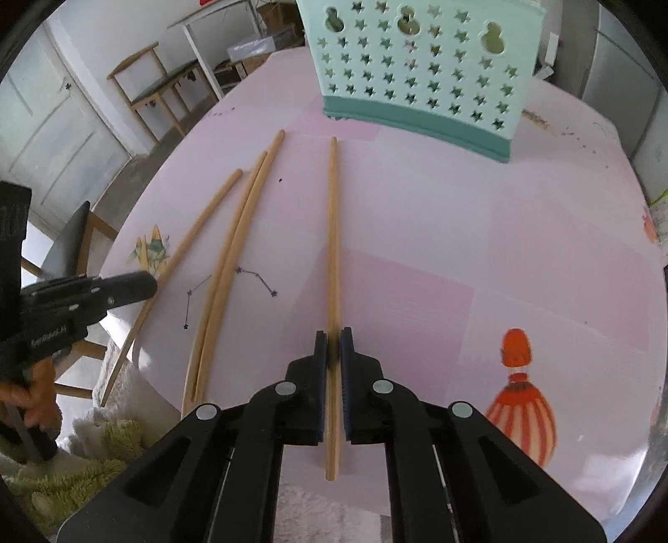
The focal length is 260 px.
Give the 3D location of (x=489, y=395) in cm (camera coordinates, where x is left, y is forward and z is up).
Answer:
(-8.2, 10.4, -6.2)

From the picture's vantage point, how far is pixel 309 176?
186 mm

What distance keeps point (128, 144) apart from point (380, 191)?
6.559 ft

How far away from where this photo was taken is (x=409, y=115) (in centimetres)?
18.0

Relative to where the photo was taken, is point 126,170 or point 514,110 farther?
point 126,170

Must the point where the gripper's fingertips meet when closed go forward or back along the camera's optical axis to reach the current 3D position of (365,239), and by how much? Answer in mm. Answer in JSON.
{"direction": "forward", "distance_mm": 26}

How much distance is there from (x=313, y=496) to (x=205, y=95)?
226.4 centimetres

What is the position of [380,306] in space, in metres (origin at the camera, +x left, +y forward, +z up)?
(-0.027, 0.136, -0.016)

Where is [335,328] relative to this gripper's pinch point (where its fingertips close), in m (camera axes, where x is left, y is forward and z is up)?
(-0.001, 0.003, 0.009)

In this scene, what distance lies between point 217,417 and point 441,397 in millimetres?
103

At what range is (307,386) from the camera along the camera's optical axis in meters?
0.079

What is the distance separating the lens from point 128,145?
121.2cm

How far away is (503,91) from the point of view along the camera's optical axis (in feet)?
0.374

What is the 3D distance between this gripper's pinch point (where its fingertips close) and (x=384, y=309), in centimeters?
3.4

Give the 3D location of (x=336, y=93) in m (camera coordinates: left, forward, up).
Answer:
(-0.005, 0.195, 0.169)

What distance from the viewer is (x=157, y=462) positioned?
4.2cm

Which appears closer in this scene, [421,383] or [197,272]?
[421,383]

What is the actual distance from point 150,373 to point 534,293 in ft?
0.856

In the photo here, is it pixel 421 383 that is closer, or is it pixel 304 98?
pixel 421 383

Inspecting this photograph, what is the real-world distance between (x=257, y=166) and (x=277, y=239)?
82mm

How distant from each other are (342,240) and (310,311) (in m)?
0.048

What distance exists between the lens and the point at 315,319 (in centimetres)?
13.9

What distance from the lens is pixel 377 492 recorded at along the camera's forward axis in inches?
3.69

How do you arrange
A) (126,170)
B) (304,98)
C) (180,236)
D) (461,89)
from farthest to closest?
(126,170) → (304,98) → (180,236) → (461,89)

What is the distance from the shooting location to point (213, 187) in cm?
20.5

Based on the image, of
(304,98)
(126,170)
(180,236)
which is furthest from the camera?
(126,170)

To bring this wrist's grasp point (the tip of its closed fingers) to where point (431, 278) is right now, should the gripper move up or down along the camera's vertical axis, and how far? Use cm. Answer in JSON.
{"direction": "up", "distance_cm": 3.5}
